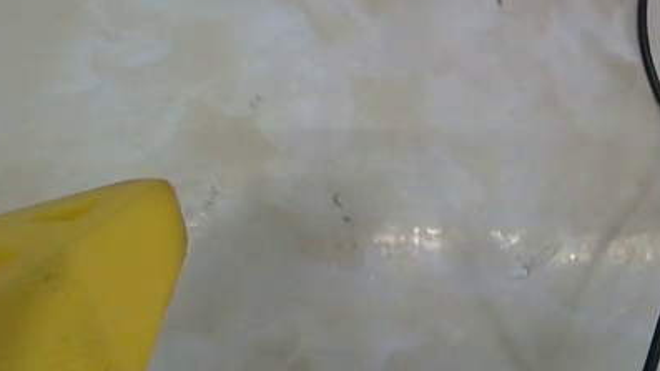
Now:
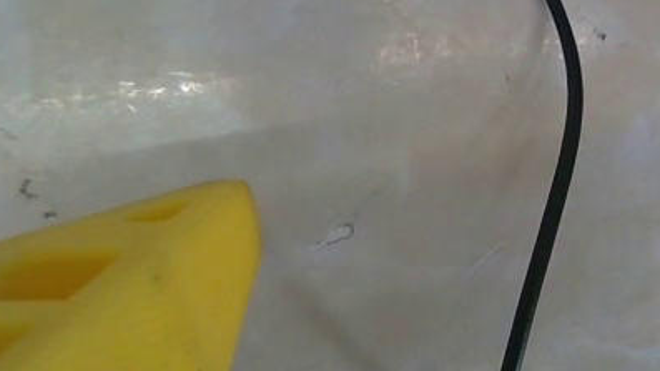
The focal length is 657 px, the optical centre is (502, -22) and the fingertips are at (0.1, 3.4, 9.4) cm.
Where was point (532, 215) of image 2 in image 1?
out of view
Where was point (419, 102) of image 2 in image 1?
[581, 189]
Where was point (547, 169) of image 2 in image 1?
out of view
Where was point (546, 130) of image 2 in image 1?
out of view
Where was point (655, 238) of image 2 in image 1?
out of view
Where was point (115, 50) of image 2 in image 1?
[400, 118]
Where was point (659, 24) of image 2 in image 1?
out of view
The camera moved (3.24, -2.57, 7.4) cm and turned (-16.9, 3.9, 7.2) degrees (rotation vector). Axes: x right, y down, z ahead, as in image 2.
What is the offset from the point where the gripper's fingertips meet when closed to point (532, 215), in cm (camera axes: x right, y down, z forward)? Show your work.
Match in image 1: out of view, so can't triangulate
Depth by eye ≈ 14.6 cm
Right of the camera = (x − centre x) × depth / focal length = (532 − 502) × 14.6 / 657 = 0.7 cm
Down from the camera = (y − centre y) × depth / focal length = (215 − (-22)) × 14.6 / 657 = 5.3 cm
From the fingertips = (right, down, depth) − fingertips = (0.7, 5.3, 14.6) − (0.1, 3.4, 9.4) = (0.6, 1.9, 5.2) cm
If I closed now, would that point be between the fingertips? no
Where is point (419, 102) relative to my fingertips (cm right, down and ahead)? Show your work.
Match in image 1: (581, 189)
Lens distortion: small
Without the rotation = (581, 189) rotated by (16.9, -3.9, -7.2) degrees = (546, -20)
Shift in x = 546 − 419 = 127 px
Pixels from centre = 546 − 502 = 44 px
Depth = (focal length × move right − pixels from centre × move ahead) / shift = (657 × 3.24 − 44 × 7.4) / 127 = (2128.68 − 325.6) / 127 = 1803.08 / 127 = 14.2 cm
Right of the camera = (x − centre x) × depth / focal length = (419 − 502) × 14.2 / 657 = -1.8 cm
Down from the camera = (y − centre y) × depth / focal length = (102 − (-22)) × 14.2 / 657 = 2.7 cm
From the fingertips = (right, down, depth) − fingertips = (-1.8, 2.7, 14.2) − (0.1, 3.4, 9.4) = (-1.9, -0.7, 4.8) cm
If I closed now, would that point be between the fingertips? no
